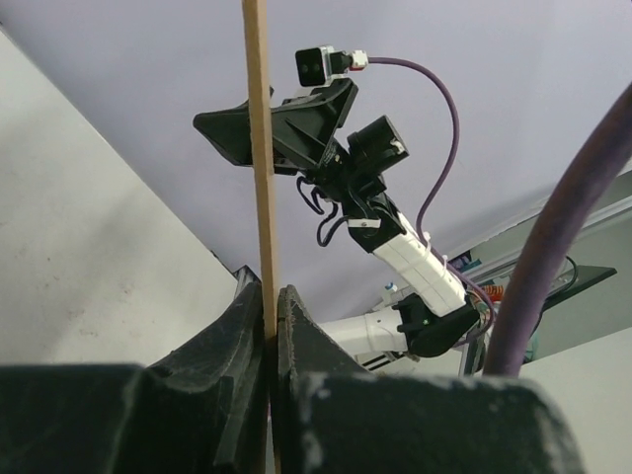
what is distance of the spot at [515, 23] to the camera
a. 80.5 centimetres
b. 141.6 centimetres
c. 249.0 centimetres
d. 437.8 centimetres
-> a
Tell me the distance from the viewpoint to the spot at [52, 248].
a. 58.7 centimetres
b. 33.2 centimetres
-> a
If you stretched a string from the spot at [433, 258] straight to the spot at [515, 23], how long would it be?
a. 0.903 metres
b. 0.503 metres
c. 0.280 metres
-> b
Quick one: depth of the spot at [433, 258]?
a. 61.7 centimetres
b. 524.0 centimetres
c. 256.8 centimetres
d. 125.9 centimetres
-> a
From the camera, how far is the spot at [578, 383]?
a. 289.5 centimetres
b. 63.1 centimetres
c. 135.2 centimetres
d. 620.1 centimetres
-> a
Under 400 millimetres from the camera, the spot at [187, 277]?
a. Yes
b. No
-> b
